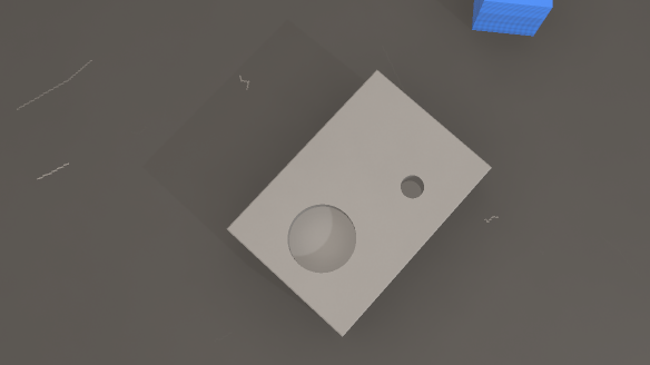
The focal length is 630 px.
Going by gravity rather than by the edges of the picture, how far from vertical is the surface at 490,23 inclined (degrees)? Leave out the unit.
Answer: 0
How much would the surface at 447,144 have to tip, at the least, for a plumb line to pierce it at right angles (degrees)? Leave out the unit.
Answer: 0
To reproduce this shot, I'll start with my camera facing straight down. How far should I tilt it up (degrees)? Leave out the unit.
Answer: 11
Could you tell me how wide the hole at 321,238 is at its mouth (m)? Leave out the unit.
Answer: 0.03
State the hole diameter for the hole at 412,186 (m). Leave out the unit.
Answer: 0.01
